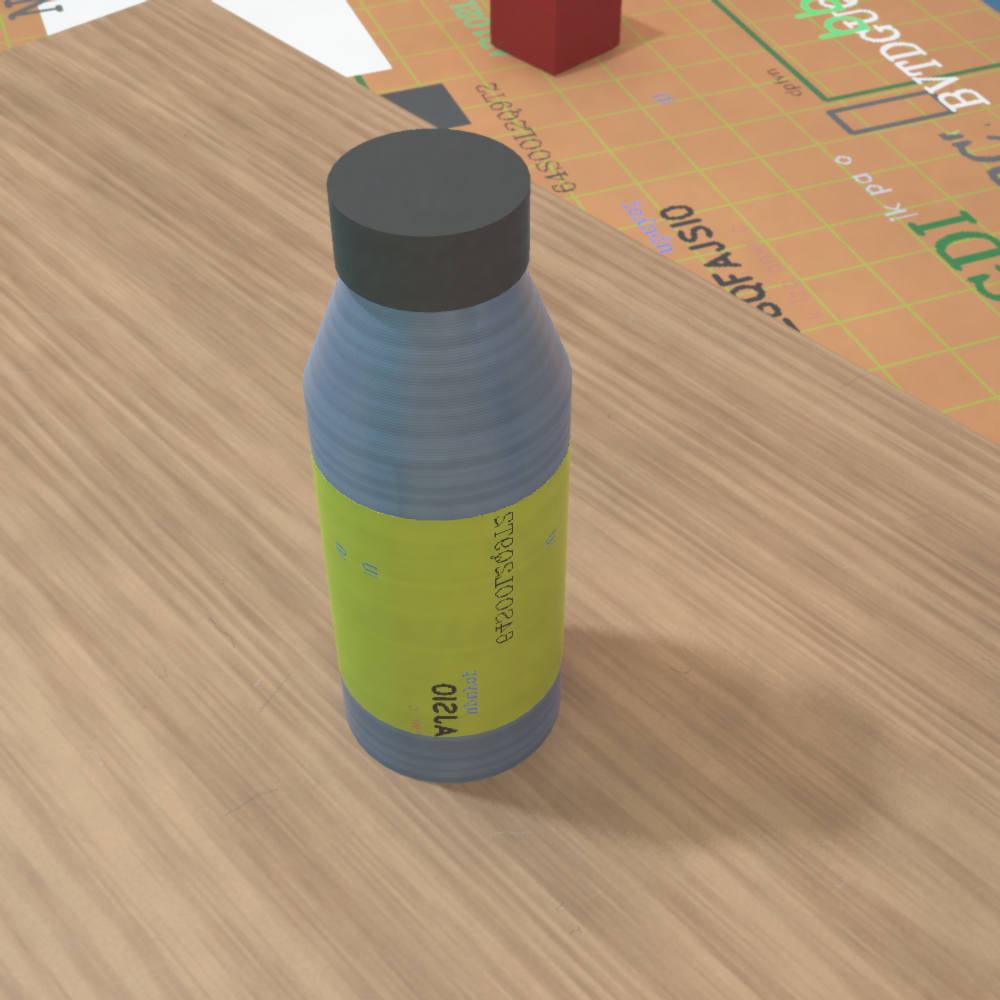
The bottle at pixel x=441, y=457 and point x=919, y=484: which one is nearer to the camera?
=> The bottle at pixel x=441, y=457
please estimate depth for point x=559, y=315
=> Approximately 38.8 cm
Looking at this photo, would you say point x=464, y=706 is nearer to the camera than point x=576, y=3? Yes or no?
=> Yes
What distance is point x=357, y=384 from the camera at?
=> Approximately 22.0 cm
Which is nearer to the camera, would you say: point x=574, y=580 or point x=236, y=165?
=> Point x=574, y=580
